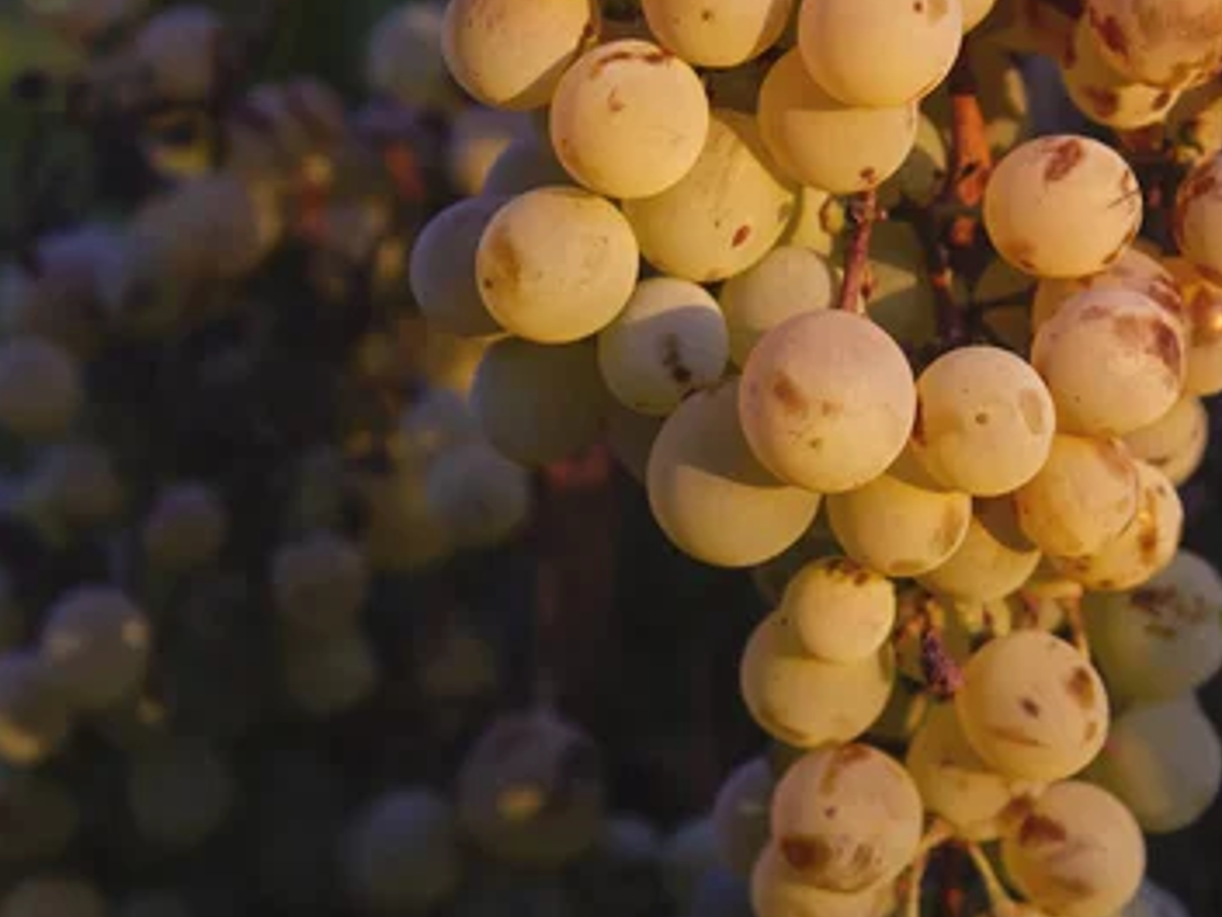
longest extent of the green grape at (720, 488) (millimeters) ... 16
the grape stem at (859, 251) estimated length (millimeters) ... 12
